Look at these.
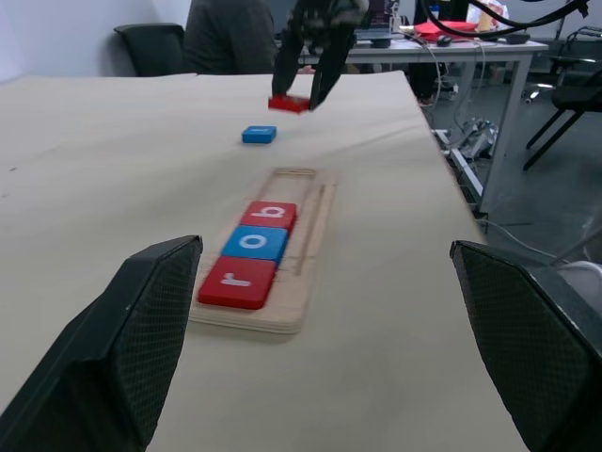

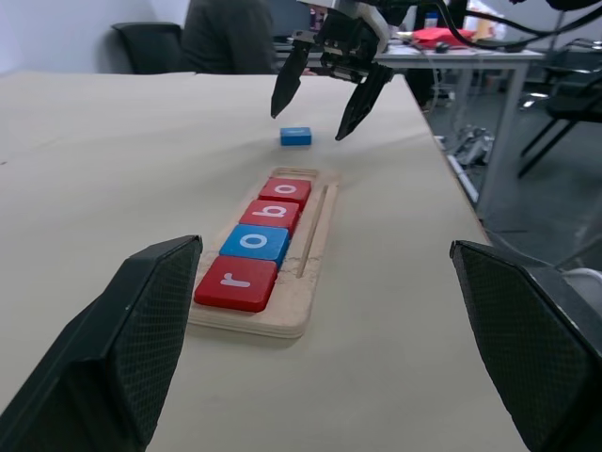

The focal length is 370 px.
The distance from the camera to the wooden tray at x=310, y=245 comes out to 19.7 cm.
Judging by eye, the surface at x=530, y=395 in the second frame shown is 6.8 cm from the camera.
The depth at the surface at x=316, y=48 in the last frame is 31.2 cm.
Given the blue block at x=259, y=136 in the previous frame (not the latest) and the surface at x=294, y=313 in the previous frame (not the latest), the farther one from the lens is the blue block at x=259, y=136 in the previous frame (not the latest).
